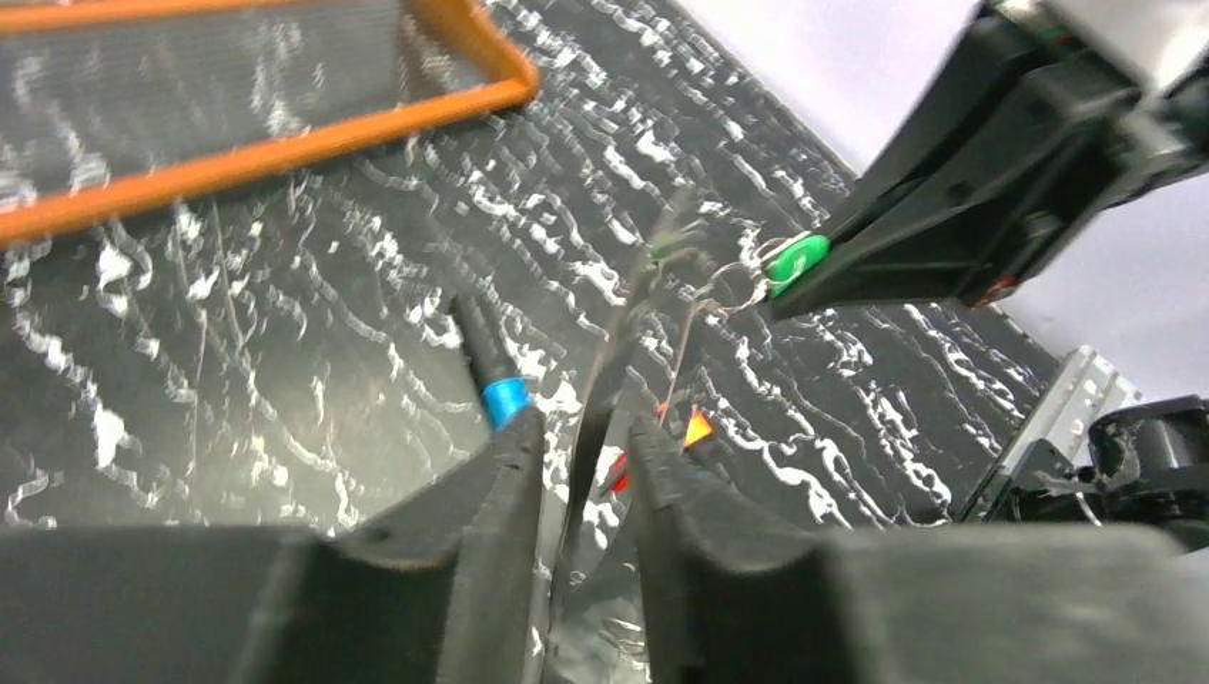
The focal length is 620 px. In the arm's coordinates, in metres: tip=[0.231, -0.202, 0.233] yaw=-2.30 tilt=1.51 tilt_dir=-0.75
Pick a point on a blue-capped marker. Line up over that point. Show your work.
Blue-capped marker: pixel (489, 359)
Where the gripper would land: (440, 616)
Gap right in the image ≈ 0.008 m
Gap up in the image ≈ 0.149 m
Image right, in the arm's axes = (cos(yaw), sin(yaw)) = (cos(-2.30), sin(-2.30)) = (-0.666, -0.746)
Image up, in the arm's axes = (-sin(yaw), cos(yaw)) = (0.746, -0.666)
Move = gap right * image right + gap up * image up = 0.008 * (-0.666, -0.746) + 0.149 * (0.746, -0.666) = (0.106, -0.105) m
New position = tip + move = (0.231, -0.202) + (0.106, -0.105) = (0.337, -0.307) m
Distance to move = sqrt(0.106^2 + (-0.105)^2) = 0.149 m
Lined up already (within 0.02 m)? 0.149 >= 0.02, so no
